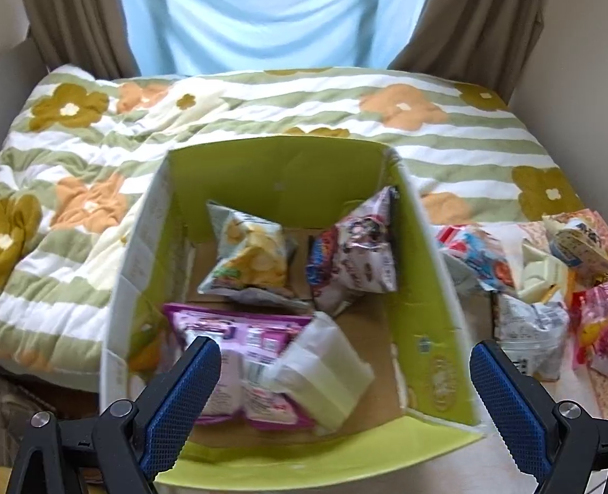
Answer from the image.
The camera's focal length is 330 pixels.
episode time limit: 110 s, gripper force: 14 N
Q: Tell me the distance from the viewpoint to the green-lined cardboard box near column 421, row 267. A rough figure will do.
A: approximately 27 cm
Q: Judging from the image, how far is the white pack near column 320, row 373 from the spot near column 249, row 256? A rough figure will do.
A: approximately 12 cm
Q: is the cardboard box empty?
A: no, it has packs in it
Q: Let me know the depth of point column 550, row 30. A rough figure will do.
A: approximately 78 cm
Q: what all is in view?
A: A green-lined box with snack packs in it, more packs on the right, a flower-print striped bedspread, curtains, and two gripper fingers.
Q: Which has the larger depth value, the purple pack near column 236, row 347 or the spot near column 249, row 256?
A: the spot near column 249, row 256
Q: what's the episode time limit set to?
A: 110 s
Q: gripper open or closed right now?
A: It's open, with the two fingers spread wide apart.
